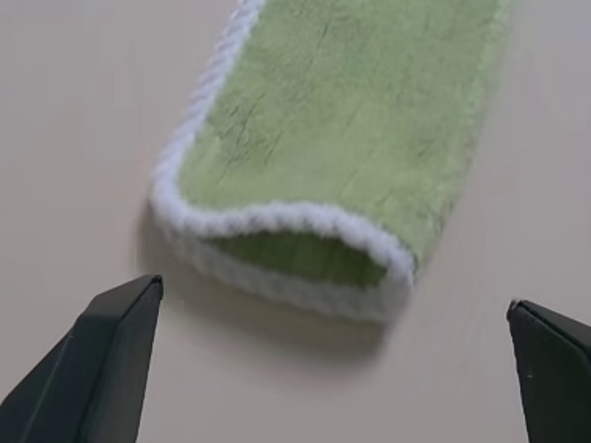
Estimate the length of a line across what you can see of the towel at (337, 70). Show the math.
Physical size ≈ 10.4 cm
Edge pixels: (230, 19), (475, 137)
Size in pixels = √((475 - 230)² + (137 - 19)²) = 272 px
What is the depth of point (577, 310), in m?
0.210
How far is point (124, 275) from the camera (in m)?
0.213
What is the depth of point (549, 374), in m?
0.107
